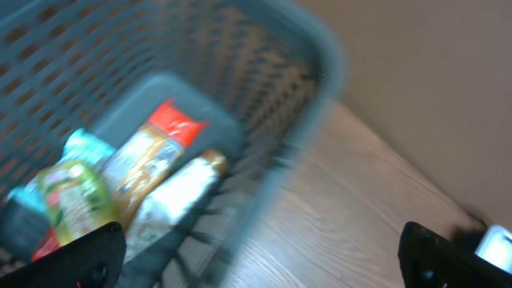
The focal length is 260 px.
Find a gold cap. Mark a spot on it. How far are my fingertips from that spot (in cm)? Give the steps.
Where the fingertips would meet: pixel (254, 236), depth: about 9.5 cm
Gold cap: pixel (218, 160), depth: about 42.8 cm
Forward = object depth - fingertip depth = 42.8 - 9.5 = 33.3 cm
Right of the fingertips: about -6.3 cm
Down from the fingertips: about -0.8 cm
Straight-line distance = sqrt(forward^2 + right^2 + down^2) = sqrt(33.3^2 + (-6.3)^2 + (-0.8)^2) = 33.9 cm
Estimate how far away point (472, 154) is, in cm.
52.1
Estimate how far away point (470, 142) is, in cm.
50.8
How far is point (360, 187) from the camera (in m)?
0.566
